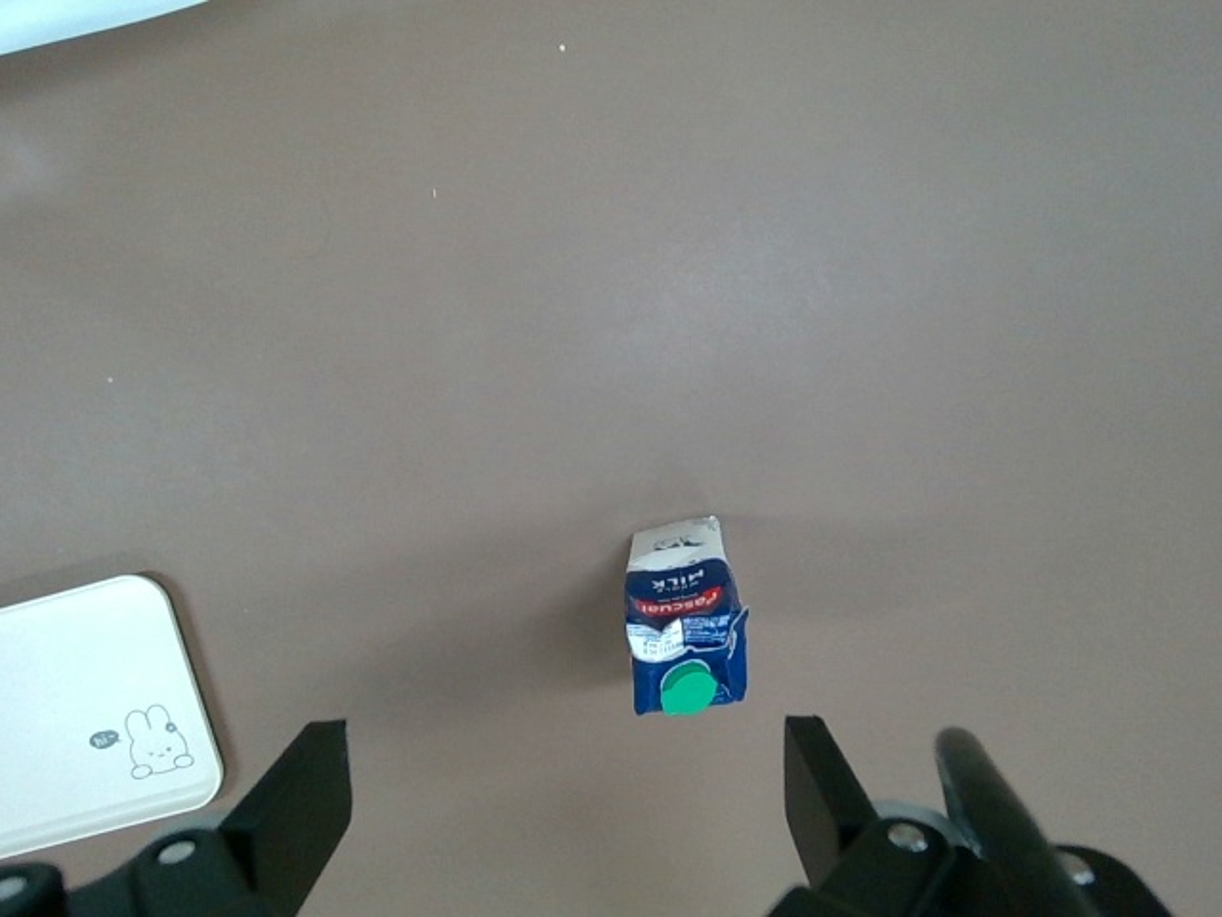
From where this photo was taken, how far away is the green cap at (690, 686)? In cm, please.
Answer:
43.7 cm
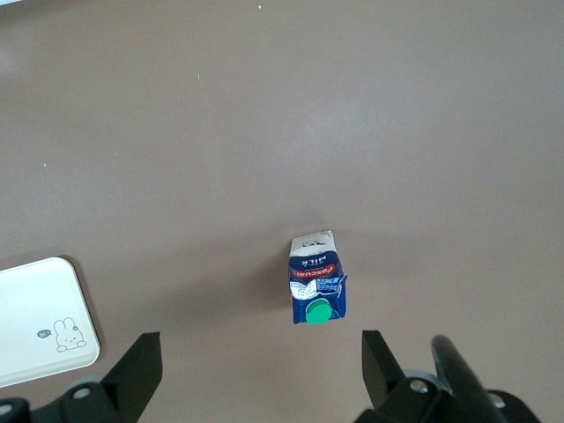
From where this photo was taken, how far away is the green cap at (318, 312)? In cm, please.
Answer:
42.8 cm
